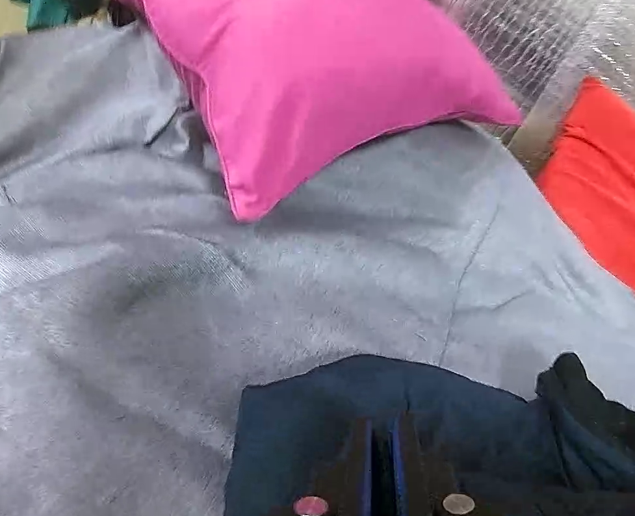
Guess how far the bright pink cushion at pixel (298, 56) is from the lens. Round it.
24 centimeters.
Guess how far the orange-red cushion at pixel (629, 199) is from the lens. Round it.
53 centimeters.
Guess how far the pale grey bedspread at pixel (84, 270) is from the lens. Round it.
21 centimeters.
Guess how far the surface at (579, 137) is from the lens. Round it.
57 centimeters.
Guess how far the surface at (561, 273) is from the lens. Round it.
40 centimeters.
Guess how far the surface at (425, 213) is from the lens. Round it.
36 centimeters.
